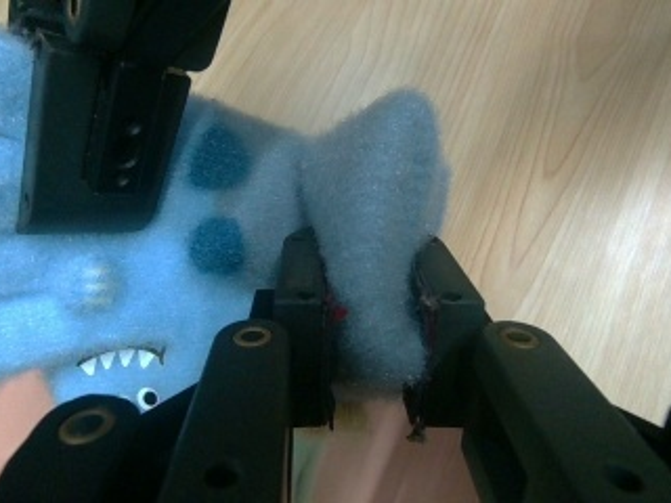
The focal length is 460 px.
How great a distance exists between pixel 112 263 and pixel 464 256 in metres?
0.163

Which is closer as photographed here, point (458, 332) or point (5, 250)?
point (458, 332)

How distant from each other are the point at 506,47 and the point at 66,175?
0.239 m

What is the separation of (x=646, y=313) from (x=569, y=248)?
0.041m

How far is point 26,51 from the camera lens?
0.312ft

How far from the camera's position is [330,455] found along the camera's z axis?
20.4 cm

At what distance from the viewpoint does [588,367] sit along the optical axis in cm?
20.1

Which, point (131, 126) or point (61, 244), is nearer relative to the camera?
point (131, 126)

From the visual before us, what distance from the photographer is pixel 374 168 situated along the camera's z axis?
0.093 metres

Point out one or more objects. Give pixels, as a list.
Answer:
- fuzzy light-blue plush toy (219, 233)

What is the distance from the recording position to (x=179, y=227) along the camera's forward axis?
10.4 cm

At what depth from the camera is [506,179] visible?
0.232 m

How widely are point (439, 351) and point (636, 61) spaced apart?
0.241m

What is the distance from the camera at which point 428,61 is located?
26.0cm

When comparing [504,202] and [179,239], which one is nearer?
[179,239]

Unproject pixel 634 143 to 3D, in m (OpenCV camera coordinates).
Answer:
(0.145, -0.053, 0.226)

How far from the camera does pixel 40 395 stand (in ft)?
0.780

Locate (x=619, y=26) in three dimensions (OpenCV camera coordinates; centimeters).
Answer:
(15.0, -11.9, 24.6)
